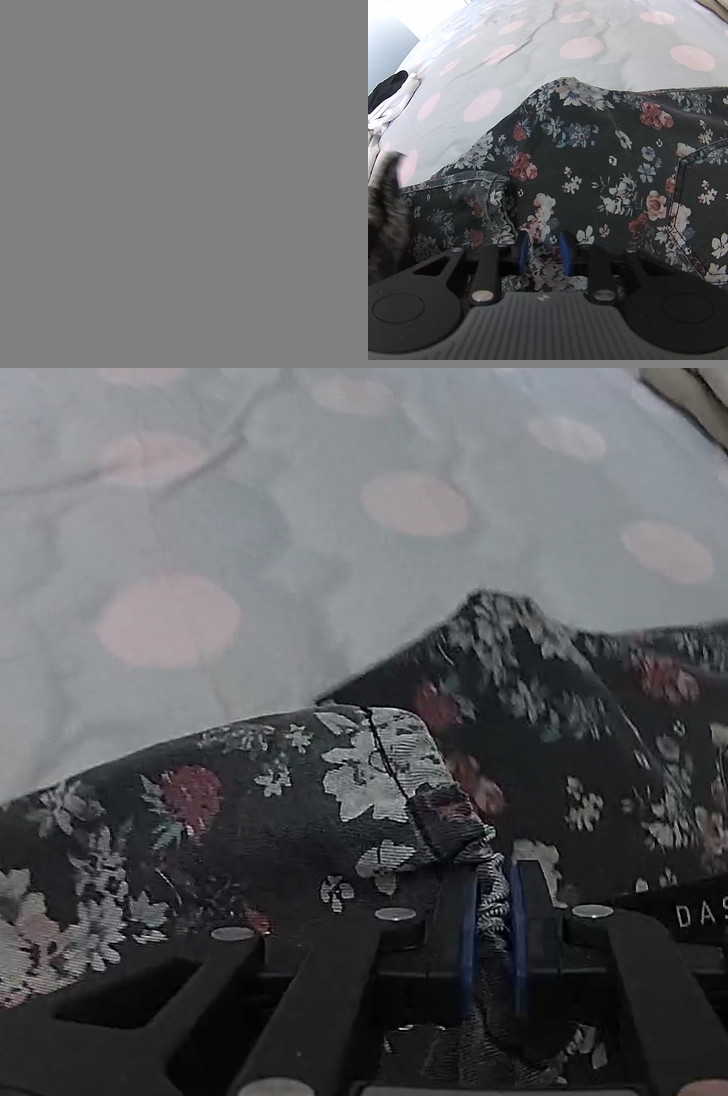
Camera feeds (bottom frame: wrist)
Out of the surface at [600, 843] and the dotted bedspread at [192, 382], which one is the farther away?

dotted bedspread at [192, 382]

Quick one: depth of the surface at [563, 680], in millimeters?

306

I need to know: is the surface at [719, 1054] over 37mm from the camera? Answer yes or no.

Yes.

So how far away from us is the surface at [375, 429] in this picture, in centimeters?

50

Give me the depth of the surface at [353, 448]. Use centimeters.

48

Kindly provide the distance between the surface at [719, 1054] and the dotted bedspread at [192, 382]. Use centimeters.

57

